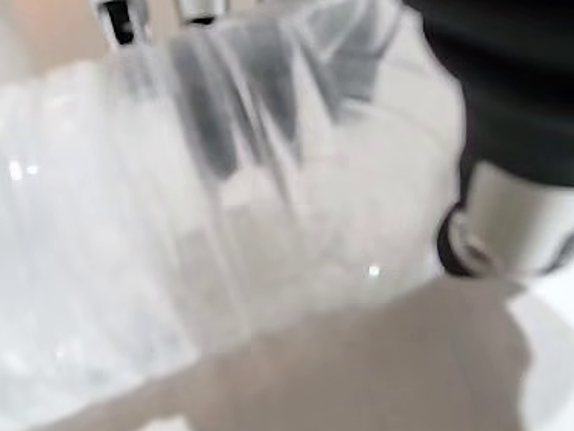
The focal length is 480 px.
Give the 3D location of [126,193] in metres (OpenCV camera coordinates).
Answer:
(-0.039, -0.005, 0.116)

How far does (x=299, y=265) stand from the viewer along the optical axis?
5.24 inches

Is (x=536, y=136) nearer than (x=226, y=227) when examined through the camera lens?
Yes

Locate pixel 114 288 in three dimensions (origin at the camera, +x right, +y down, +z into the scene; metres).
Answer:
(-0.044, 0.018, 0.120)

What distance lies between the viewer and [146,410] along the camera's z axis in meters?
0.132

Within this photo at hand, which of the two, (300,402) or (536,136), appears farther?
(300,402)

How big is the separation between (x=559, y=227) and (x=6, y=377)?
0.124m

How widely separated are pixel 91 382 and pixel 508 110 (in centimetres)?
11.7

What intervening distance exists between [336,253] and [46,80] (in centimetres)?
8.9

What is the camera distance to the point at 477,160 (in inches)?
3.07

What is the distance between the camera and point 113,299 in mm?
120

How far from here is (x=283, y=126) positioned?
12.2 cm

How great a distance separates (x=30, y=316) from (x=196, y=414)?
51 mm

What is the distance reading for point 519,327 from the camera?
14.4 centimetres

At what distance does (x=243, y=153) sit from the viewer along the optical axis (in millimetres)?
120

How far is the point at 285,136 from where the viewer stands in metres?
0.122

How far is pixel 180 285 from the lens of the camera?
0.124 metres

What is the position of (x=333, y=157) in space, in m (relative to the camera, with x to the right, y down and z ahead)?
(0.012, -0.015, 0.128)

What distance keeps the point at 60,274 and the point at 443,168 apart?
0.341ft

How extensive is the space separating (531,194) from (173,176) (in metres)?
0.078
